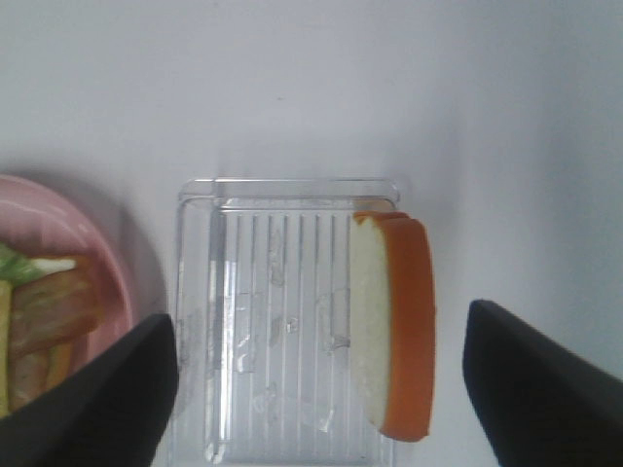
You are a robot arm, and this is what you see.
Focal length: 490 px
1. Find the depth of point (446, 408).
32 cm.
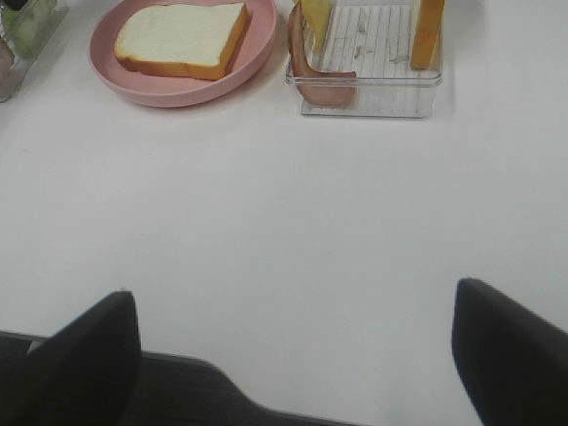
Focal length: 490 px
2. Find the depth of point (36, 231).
42 cm.
